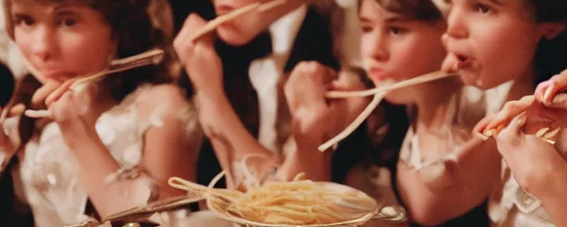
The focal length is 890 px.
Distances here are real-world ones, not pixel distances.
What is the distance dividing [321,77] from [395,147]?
29 centimetres

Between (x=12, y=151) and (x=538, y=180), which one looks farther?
(x=12, y=151)

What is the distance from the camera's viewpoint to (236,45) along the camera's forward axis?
2.59m

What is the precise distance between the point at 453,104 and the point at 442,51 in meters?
0.14

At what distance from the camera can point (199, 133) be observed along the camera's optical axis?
263 cm

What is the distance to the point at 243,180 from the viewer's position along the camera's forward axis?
2.60 m

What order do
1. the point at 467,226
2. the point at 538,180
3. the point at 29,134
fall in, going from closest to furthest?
the point at 538,180
the point at 467,226
the point at 29,134

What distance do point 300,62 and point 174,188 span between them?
1.71 ft

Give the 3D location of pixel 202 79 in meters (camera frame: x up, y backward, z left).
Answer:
(0.10, -2.61, 0.24)

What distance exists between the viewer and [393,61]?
2379mm

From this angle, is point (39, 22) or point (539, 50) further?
point (39, 22)

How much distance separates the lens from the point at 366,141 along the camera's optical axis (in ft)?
8.14

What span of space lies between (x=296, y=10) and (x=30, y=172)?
98 centimetres

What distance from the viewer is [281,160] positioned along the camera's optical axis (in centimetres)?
257

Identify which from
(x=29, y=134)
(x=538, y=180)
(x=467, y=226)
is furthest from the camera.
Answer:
(x=29, y=134)

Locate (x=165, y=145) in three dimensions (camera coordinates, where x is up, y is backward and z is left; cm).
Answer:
(-9, -262, 35)

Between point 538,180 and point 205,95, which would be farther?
point 205,95

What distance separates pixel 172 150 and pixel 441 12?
35.0 inches

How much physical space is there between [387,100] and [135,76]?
2.47 feet

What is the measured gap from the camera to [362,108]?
2473 mm

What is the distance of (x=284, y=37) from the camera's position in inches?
99.7

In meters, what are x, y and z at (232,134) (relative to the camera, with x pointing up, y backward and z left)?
(-0.06, -2.61, 0.15)

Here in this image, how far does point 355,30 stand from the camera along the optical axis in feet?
8.01
